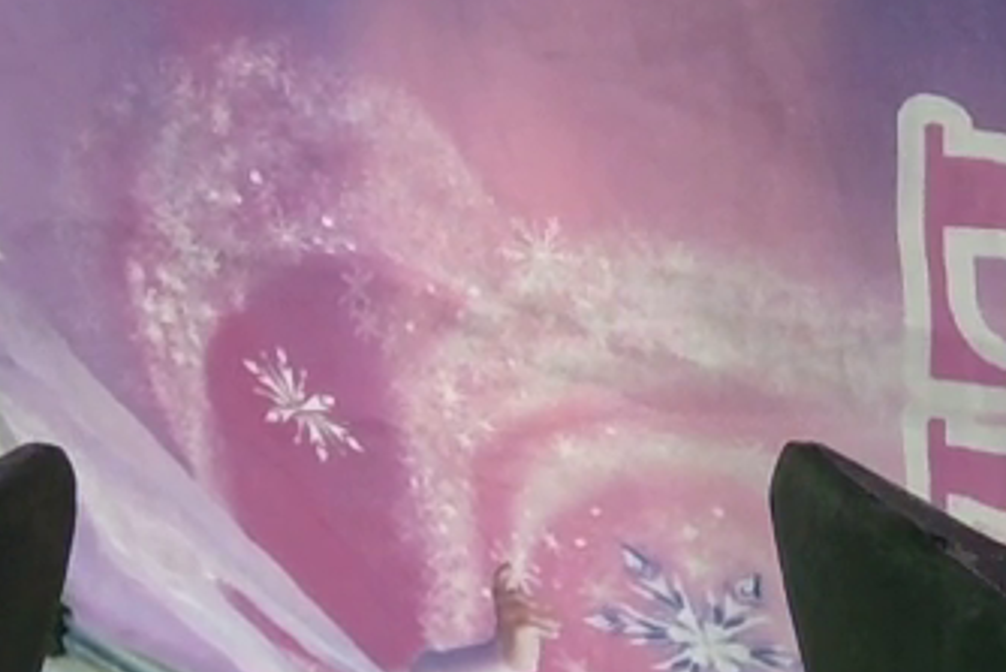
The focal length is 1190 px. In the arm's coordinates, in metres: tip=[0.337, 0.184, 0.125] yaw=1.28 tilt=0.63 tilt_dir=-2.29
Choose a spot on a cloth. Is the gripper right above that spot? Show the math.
Cloth: pixel (465, 55)
Where the gripper would land: (732, 136)
Gap right in the picture ≈ -0.059 m
Gap up in the picture ≈ 0.000 m
Picture right, in the arm's axes = (cos(yaw), sin(yaw)) = (cos(1.28), sin(1.28)) = (0.287, 0.958)
Picture up, in the arm's axes = (-sin(yaw), cos(yaw)) = (-0.958, 0.287)
Move = gap right × picture right + gap up × picture up = -0.059 × (0.287, 0.958) + 0.000 × (-0.958, 0.287) = (-0.017, -0.057) m
Target = tip + move = (0.337, 0.184) + (-0.017, -0.057) = (0.320, 0.127) m
Distance to move = √((-0.017)² + (-0.057)²) = 0.059 m
Lined up (within 0.02 m)? 0.059 ≥ 0.02, so no
